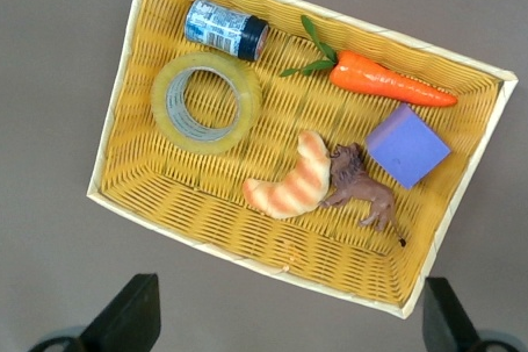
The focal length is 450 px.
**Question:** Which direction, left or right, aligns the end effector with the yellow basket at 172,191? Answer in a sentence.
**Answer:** In this image, the yellow basket at 172,191 sits on the gripper's left.

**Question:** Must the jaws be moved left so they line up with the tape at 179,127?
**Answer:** Yes.

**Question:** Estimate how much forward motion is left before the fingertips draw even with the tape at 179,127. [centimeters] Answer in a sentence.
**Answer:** The remaining forward travel before the fingers are even with the tape at 179,127 is 33.5 centimeters.

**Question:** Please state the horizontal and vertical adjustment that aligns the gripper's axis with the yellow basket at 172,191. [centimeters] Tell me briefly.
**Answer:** You'd move 17.1 centimeters to the left and 6.5 centimeters down.

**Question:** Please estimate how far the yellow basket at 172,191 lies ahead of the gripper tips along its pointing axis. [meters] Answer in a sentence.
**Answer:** Measured along the approach axis, the fingertips are short of the yellow basket at 172,191 by 0.375 meters.

